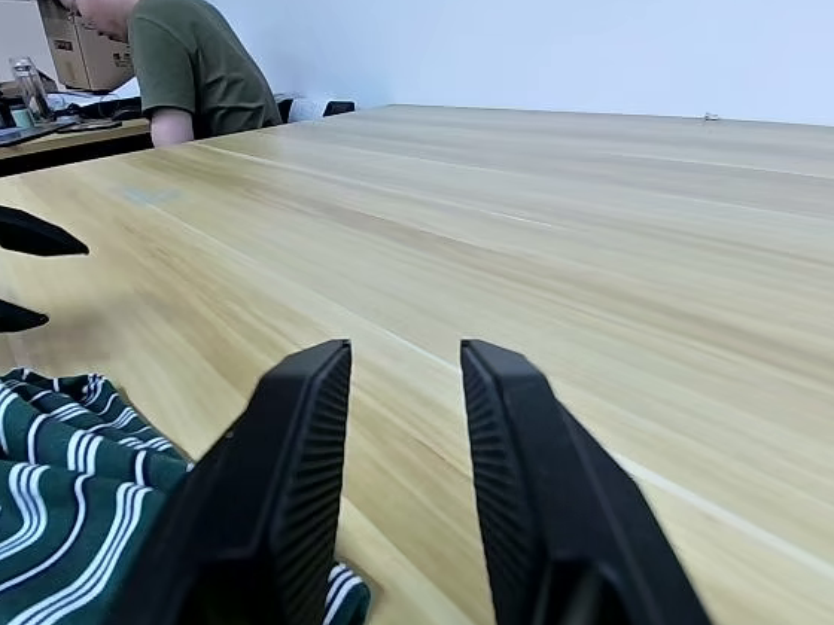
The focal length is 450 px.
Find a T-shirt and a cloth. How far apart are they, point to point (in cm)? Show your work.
T-shirt: pixel (194, 69), depth ≈ 96.3 cm
Cloth: pixel (52, 478), depth ≈ 16.8 cm
Gap in the image plane ≈ 65.8 cm
Depth gap = 96.3 - 16.8 = 79.5 cm
Distance = √(gap in the image plane² + depth gap²) = √(65.8² + 79.5²) = 103.2 cm
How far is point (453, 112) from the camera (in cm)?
86.0
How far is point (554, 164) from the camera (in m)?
0.521
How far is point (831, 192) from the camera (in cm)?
38.0
